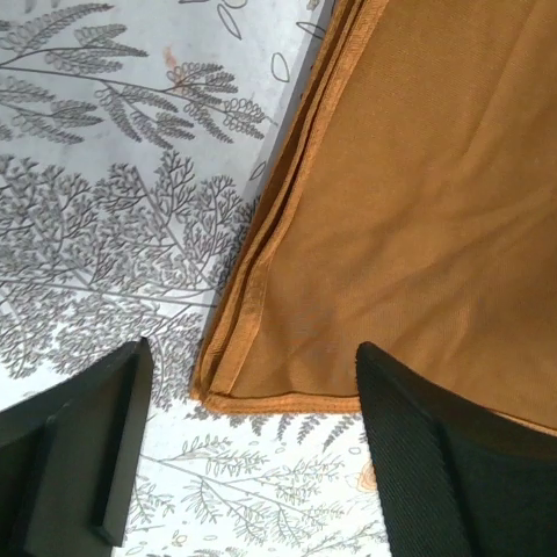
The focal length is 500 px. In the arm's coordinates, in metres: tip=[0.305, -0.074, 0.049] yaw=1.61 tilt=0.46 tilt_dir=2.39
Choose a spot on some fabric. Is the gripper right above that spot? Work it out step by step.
Fabric: at (506, 205)
Spot straight below the gripper: (216, 283)
Offset right in the picture ≈ 0.122 m
Offset up in the picture ≈ 0.015 m
Picture right, in the arm's axes = (cos(yaw), sin(yaw)) = (cos(1.61), sin(1.61)) = (-0.039, 0.999)
Picture up, in the arm's axes = (-sin(yaw), cos(yaw)) = (-0.999, -0.039)
Move = offset right × picture right + offset up × picture up = 0.122 × (-0.039, 0.999) + 0.015 × (-0.999, -0.039) = (-0.020, 0.121) m
Goal = tip + move = (0.305, -0.074) + (-0.020, 0.121) = (0.285, 0.047) m
Distance to move = √((-0.020)² + 0.121²) = 0.123 m
Lined up (within 0.02 m)? 0.123 ≥ 0.02, so no
